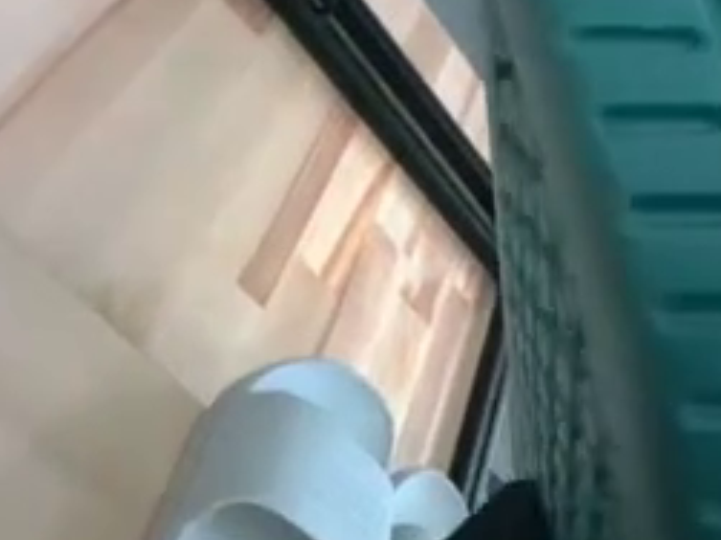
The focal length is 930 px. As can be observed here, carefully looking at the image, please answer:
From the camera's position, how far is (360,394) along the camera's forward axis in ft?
1.635

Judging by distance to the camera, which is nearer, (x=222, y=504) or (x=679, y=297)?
(x=679, y=297)

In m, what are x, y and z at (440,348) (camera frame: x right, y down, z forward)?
(0.062, 0.059, 0.705)

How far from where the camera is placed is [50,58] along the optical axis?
533 millimetres

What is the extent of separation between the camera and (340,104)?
70.6cm

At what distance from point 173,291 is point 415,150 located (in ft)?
0.869

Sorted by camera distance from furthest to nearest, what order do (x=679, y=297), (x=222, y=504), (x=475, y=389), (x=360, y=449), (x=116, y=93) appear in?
(x=475, y=389) > (x=116, y=93) > (x=360, y=449) > (x=222, y=504) > (x=679, y=297)

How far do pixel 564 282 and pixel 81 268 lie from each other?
46.0 cm

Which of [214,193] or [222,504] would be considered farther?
[214,193]

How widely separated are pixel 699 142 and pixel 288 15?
0.653 meters

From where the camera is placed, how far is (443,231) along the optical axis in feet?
2.487

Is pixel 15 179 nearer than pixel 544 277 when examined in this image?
No

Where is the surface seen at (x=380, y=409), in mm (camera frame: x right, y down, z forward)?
(13, 75, 511)

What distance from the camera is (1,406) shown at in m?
0.400

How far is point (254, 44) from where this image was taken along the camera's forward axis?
658 mm

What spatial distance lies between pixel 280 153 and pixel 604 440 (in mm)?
588

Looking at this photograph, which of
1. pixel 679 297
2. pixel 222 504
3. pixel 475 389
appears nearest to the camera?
pixel 679 297

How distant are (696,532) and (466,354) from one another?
676 mm

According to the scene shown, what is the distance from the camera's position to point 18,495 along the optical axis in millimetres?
391

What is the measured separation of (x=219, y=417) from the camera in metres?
0.443

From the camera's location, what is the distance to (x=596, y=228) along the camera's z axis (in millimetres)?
60

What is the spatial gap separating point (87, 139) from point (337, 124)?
0.209 metres

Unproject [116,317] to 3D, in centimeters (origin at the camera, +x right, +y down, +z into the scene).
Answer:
(-11.8, 2.5, 50.9)
